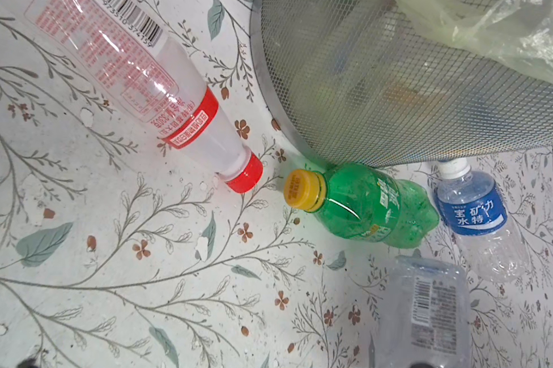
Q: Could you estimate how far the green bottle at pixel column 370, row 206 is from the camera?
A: approx. 0.305 m
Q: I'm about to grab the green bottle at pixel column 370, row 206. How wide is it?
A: approx. 0.058 m
